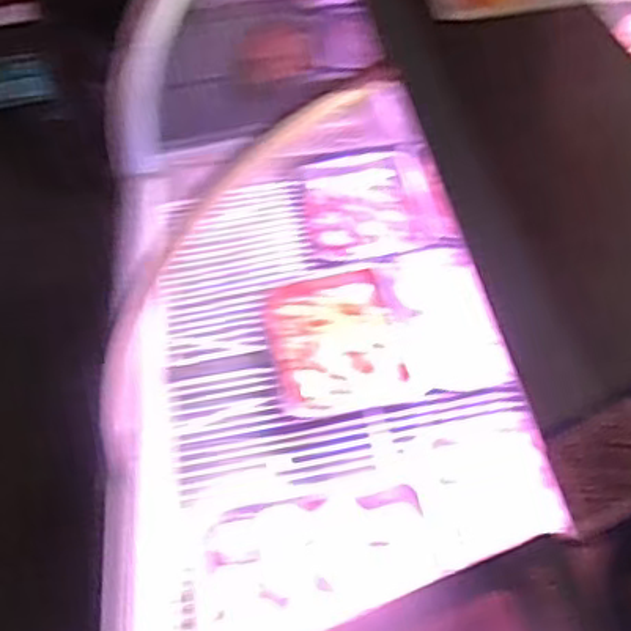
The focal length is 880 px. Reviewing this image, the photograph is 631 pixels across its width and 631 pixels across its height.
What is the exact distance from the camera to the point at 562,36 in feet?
2.470

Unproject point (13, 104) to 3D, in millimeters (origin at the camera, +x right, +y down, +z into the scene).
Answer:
(-797, -556, 2365)

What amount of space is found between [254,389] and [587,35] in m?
0.738

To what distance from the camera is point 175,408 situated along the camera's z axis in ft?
4.225

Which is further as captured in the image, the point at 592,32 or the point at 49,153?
the point at 49,153

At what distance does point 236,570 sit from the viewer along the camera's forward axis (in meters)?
1.056

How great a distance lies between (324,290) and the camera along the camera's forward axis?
1.414m

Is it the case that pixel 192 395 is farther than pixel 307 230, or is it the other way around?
pixel 307 230

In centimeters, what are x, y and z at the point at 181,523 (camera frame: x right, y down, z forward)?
(-17.8, 27.7, 117.0)

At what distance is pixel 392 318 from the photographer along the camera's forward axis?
134.1 cm

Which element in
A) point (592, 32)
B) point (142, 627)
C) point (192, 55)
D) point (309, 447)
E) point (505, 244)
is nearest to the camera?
point (505, 244)

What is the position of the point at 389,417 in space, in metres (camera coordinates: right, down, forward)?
(0.104, 0.144, 1.233)

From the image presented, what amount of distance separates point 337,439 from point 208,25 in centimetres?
124.2

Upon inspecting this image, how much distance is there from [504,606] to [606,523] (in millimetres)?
69

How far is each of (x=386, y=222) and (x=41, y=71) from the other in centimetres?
123.3

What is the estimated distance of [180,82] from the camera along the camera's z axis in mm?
1934

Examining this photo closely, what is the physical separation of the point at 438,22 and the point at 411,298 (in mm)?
601

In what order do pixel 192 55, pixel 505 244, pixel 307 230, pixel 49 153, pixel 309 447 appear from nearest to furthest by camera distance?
pixel 505 244
pixel 309 447
pixel 307 230
pixel 192 55
pixel 49 153

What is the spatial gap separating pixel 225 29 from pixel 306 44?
20.6cm

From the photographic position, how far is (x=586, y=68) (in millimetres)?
716

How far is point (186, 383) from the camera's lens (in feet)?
4.322

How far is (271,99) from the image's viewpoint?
187.4 centimetres

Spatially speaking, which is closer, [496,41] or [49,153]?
[496,41]
